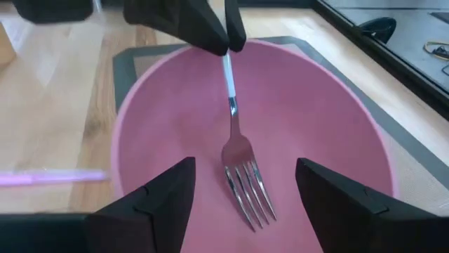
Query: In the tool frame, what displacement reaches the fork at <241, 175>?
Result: right: 0.1in; down: 1.6in; forward: 2.2in
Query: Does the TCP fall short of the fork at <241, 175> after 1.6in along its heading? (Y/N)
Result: Y
